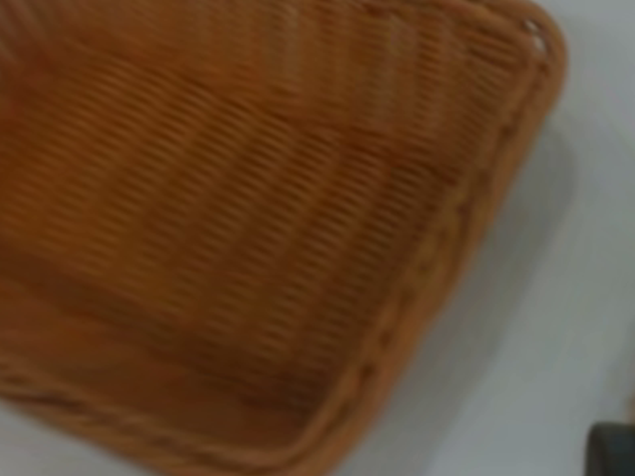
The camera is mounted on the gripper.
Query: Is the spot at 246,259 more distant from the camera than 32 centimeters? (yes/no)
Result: Yes
